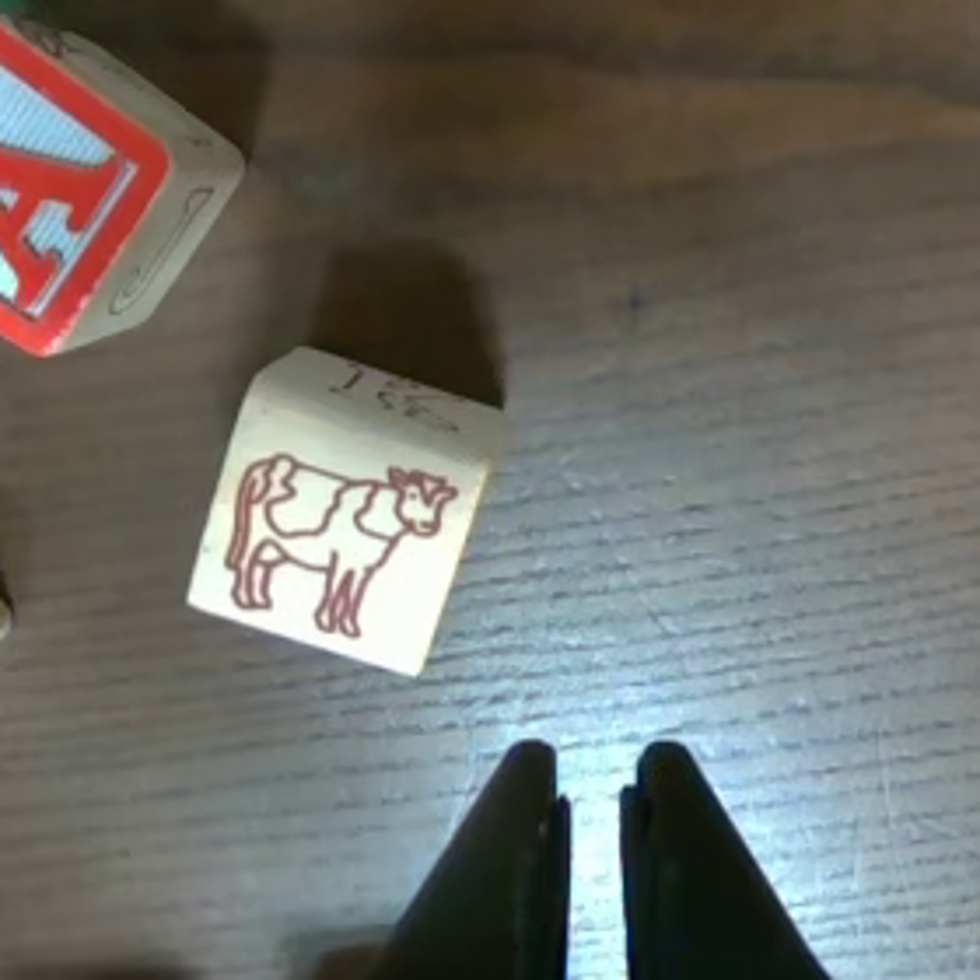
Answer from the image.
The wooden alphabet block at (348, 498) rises 3.1 cm from the table.
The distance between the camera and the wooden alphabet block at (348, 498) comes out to 13.4 cm.
